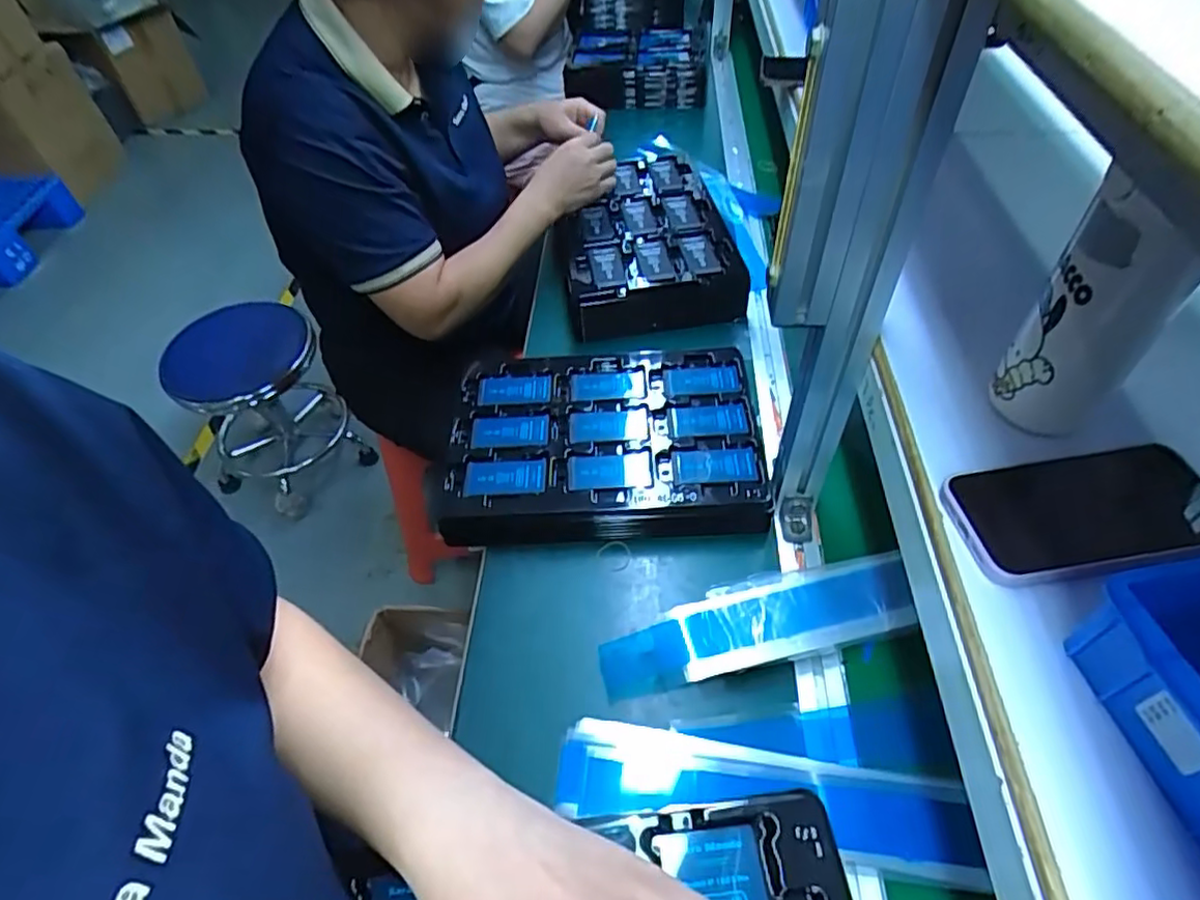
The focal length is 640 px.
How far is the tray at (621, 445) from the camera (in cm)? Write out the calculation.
Opposite edges: (427, 480), (766, 463)
Physical size ≈ 38.1 cm
Size in pixels = √((766 − 427)² + (480 − 463)²) = 339 px
Depth = focal length × physical size ÷ size in pixels = 640 × 38.1 ÷ 339 = 71.9 cm
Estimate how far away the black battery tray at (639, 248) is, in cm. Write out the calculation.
Opposite edges: (554, 254), (741, 254)
Physical size ≈ 27.4 cm
Size in pixels = 741 − 554 = 187 px
Depth = focal length × physical size ÷ size in pixels = 640 × 27.4 ÷ 187 = 93.8 cm
